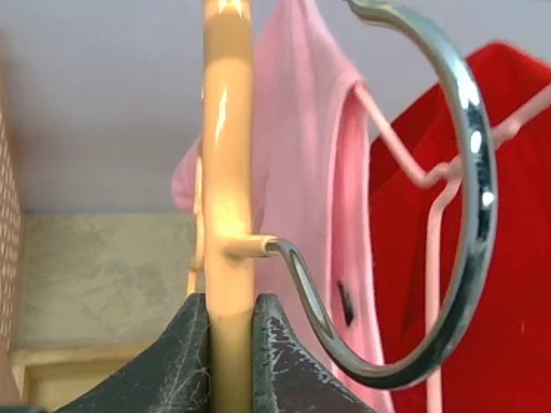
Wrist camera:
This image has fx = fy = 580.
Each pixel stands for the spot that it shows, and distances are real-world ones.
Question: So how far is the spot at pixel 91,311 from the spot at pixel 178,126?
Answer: 225mm

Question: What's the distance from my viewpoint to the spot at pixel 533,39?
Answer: 613mm

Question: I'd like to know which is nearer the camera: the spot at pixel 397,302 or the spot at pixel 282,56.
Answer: the spot at pixel 282,56

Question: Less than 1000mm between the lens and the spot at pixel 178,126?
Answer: yes

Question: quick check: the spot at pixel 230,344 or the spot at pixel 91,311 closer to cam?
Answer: the spot at pixel 230,344

